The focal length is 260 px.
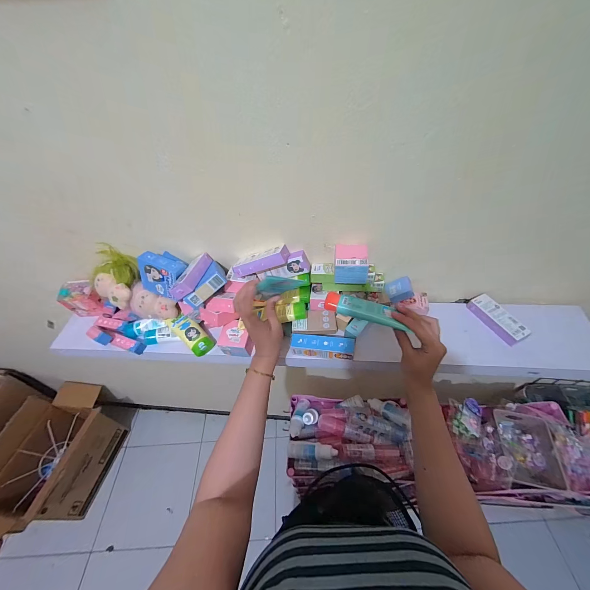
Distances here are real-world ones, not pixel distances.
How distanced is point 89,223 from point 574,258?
1.818 m

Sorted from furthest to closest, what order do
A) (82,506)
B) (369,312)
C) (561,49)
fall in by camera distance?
(82,506), (561,49), (369,312)

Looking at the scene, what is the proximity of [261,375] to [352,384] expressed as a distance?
0.604 meters

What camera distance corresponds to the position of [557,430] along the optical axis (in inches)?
22.30

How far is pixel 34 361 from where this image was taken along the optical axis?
1251 mm

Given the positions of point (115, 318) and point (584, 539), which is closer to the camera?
point (115, 318)

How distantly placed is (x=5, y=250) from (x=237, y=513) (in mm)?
1427

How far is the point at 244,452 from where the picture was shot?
1.325 feet

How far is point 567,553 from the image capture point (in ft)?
3.437

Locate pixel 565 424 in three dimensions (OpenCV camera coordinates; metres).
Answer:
(0.608, 0.292, 0.573)

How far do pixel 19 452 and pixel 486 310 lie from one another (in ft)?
5.490

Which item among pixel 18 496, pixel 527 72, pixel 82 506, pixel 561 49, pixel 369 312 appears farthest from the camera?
pixel 82 506

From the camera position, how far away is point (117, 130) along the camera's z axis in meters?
0.984

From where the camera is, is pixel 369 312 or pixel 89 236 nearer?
pixel 369 312

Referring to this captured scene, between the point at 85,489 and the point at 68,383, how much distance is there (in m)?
0.471

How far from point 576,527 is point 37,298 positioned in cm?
256.9

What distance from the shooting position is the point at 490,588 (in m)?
0.286

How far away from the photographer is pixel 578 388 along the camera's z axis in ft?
2.673

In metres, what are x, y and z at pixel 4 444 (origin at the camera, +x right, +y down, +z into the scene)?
(-1.112, 0.575, 1.016)

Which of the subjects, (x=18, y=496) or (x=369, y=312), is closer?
(x=369, y=312)

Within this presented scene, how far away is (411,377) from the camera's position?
16.66 inches

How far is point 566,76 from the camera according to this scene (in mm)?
509

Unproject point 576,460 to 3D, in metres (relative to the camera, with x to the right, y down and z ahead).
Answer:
(0.585, 0.344, 0.528)
